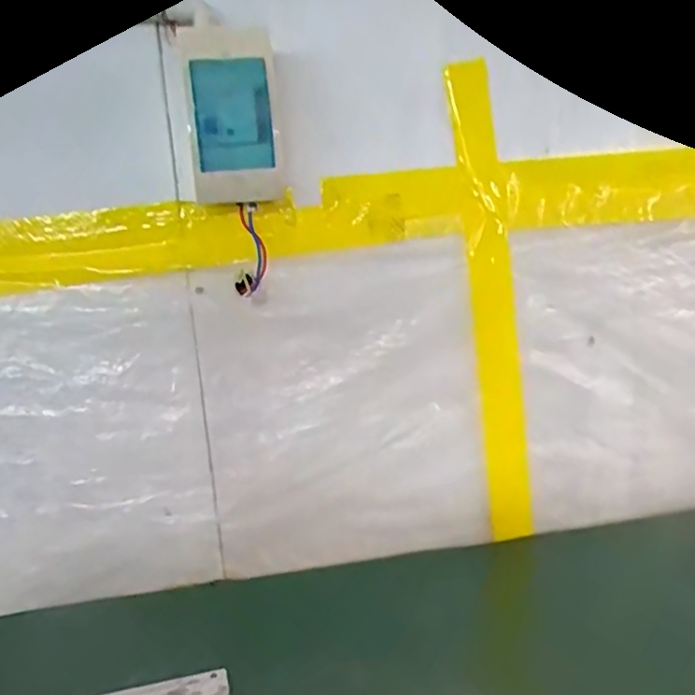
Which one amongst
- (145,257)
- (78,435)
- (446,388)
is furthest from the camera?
(446,388)

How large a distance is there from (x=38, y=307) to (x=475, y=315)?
15.71 inches

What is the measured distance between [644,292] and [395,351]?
0.27m

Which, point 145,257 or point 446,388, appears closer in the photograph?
point 145,257

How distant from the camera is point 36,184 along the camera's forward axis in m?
0.43

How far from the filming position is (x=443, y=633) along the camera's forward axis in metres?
0.63

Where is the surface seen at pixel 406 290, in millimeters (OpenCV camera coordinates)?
(57, -56, 646)

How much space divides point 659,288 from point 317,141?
1.279 ft

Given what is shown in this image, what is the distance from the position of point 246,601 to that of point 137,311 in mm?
290

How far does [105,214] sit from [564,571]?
553mm

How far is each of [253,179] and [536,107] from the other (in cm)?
28.6

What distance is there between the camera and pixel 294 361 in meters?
0.63

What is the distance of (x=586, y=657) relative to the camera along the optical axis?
666 mm

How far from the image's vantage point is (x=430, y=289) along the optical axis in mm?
651

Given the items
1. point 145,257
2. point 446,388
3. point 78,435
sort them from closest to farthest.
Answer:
point 145,257 < point 78,435 < point 446,388

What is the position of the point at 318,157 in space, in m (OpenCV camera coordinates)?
(-0.026, -0.165, 0.579)

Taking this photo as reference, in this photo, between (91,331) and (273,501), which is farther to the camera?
(273,501)

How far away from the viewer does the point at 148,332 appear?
597 millimetres

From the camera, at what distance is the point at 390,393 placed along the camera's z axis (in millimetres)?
652

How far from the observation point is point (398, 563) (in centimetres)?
63.4

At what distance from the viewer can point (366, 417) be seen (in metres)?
0.65

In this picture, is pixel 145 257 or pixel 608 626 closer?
pixel 145 257

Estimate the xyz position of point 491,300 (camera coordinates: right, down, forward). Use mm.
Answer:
(145, -47, 670)
